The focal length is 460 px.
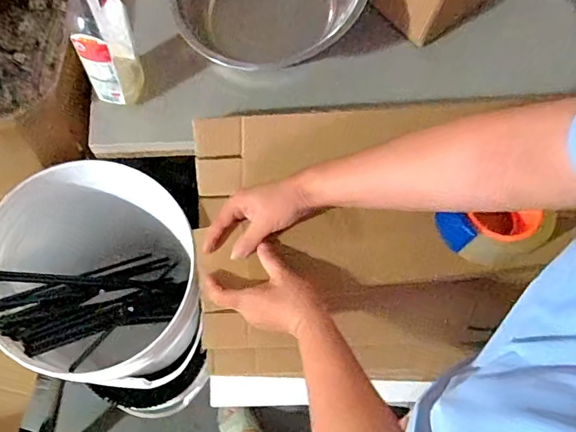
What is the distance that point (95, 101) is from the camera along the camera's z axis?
598 millimetres

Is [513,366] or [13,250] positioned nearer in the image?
[513,366]

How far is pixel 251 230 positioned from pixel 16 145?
1.154 ft

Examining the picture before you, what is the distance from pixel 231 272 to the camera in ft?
1.777

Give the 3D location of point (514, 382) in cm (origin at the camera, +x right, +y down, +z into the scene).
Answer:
(13.0, 10.0, 28.5)

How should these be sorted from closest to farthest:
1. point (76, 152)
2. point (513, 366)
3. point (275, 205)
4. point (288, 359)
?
point (513, 366) < point (275, 205) < point (288, 359) < point (76, 152)

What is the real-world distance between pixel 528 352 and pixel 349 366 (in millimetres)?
171

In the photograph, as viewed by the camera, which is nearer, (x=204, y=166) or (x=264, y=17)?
(x=204, y=166)

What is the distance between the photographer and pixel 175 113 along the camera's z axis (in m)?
0.627

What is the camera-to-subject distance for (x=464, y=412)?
0.944ft

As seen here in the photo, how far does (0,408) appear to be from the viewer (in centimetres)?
62.6

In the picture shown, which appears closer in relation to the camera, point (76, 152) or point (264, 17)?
point (76, 152)

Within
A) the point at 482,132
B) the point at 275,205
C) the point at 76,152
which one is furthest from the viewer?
the point at 76,152

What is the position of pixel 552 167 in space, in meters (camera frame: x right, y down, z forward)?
(0.201, -0.034, 0.405)

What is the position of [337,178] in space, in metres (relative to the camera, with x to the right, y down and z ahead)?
(0.047, -0.037, 0.506)

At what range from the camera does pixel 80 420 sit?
112.5cm

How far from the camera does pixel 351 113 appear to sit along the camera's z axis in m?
0.594

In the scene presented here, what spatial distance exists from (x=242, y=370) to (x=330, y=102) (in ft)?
1.272

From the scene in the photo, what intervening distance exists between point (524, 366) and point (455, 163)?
0.208 m

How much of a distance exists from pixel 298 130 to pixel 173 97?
0.179 m

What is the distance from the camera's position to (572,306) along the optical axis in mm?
305

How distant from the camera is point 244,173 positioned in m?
0.625

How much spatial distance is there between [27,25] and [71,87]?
41.0 cm
